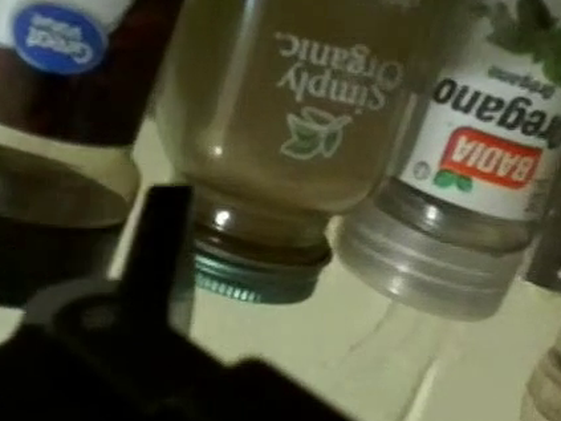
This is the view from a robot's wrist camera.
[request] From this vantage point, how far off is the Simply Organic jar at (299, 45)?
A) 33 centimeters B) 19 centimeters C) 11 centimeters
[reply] B
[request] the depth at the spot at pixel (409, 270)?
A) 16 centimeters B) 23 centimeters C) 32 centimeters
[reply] B
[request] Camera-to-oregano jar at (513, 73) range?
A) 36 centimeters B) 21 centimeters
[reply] B
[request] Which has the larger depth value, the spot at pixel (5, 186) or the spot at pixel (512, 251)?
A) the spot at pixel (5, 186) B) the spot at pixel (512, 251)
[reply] B
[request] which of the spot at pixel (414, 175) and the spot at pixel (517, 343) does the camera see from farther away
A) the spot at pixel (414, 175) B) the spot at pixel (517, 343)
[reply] B
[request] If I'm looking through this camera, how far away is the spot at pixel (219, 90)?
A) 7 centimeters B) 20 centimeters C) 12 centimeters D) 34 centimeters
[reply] B
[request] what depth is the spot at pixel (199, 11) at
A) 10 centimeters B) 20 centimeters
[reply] B
